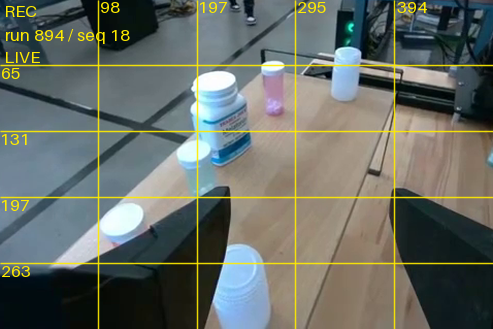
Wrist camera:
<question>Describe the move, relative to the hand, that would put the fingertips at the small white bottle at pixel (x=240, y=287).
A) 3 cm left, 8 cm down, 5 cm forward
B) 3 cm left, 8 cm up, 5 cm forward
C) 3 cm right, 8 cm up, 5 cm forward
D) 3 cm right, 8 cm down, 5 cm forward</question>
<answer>A)</answer>
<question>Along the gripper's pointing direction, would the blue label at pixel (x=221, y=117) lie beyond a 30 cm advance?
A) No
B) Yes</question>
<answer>A)</answer>
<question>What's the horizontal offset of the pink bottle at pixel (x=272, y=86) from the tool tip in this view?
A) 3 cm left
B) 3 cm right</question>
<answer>A)</answer>
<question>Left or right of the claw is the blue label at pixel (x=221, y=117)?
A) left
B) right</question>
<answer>A)</answer>
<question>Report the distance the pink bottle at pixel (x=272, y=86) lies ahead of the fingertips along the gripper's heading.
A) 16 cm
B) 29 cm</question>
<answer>B)</answer>
